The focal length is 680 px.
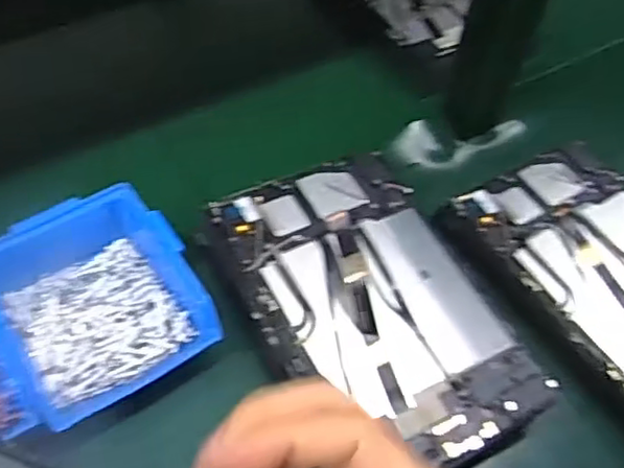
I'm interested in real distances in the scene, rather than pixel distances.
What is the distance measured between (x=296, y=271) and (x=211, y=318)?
69 millimetres

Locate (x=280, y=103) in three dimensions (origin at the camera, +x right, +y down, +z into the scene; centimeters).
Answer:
(-3.0, -12.4, 65.1)

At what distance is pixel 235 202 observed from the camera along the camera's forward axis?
0.515m

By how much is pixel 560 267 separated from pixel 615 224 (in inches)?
2.61

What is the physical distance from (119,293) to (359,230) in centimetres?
18.2

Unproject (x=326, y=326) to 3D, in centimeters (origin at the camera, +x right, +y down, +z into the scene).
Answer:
(1.0, 6.4, 46.7)

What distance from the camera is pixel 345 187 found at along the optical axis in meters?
0.536

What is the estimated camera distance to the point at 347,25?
72.5 cm

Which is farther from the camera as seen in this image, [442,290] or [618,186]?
[618,186]

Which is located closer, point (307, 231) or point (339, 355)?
point (339, 355)

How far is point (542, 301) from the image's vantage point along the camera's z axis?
20.44 inches

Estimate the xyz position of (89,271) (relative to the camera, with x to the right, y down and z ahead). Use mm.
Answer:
(-167, 28, 505)

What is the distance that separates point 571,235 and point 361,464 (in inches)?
15.48

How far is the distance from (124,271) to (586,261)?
356 mm

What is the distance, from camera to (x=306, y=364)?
1.497 feet

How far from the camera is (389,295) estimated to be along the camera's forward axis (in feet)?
1.562

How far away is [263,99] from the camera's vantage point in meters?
0.652

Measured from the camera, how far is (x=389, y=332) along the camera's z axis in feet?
1.535

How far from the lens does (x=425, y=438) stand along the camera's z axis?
43.0 cm

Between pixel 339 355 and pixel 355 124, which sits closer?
pixel 339 355

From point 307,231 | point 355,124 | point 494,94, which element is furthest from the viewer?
point 355,124

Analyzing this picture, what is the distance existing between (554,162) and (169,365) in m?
0.363

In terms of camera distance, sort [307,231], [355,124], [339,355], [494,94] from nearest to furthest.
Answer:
[339,355] → [307,231] → [494,94] → [355,124]
